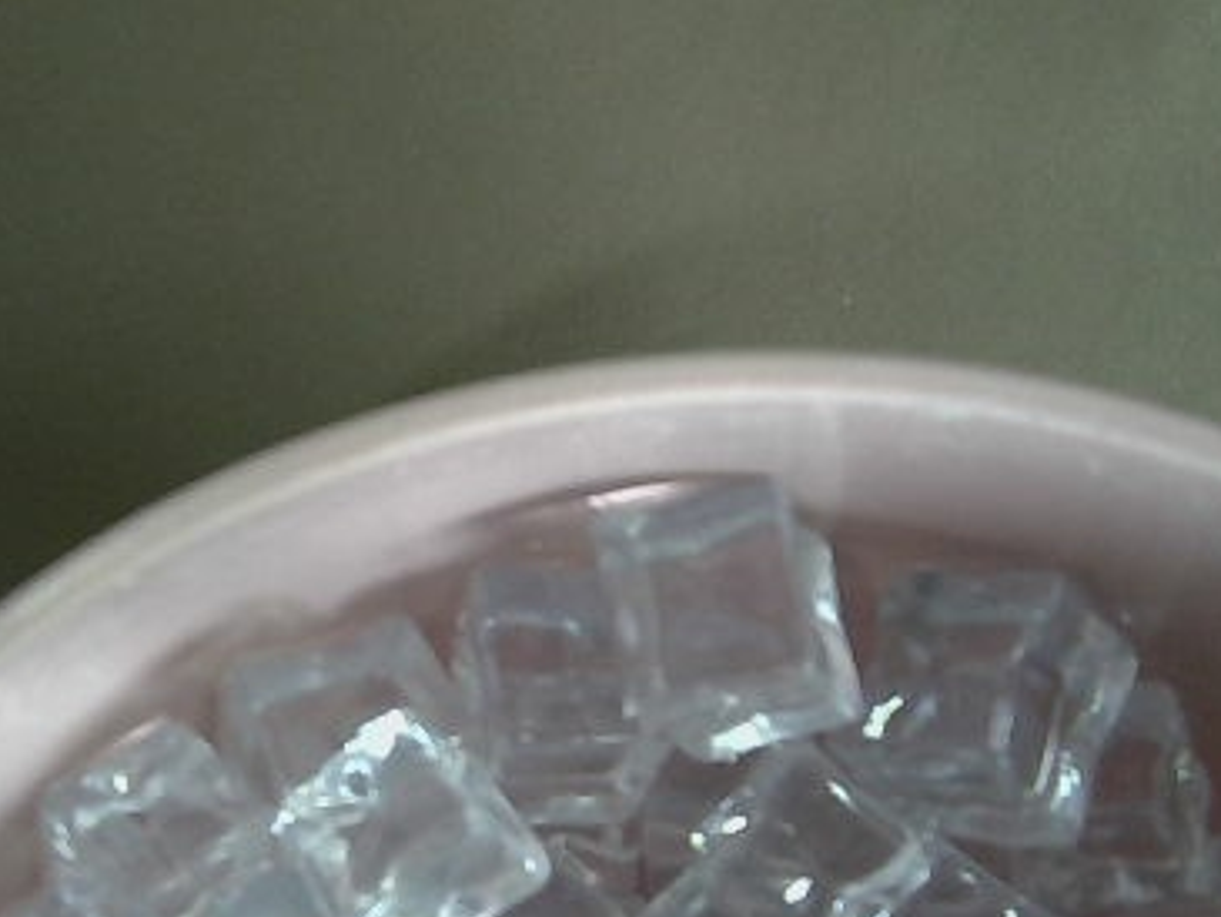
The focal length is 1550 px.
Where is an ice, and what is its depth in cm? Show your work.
Pixel: (734, 637)
Edge pixels: (697, 485), (762, 745)
Span in pixels = √((762 - 697)² + (745 - 485)²) = 268 px
Real span ≈ 2.8 cm
Depth = focal length · real span / span in pixels = 1550 · 2.8 / 268 = 16.2 cm
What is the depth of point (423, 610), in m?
0.17
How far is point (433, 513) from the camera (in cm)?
15.2
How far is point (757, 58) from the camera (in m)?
0.20
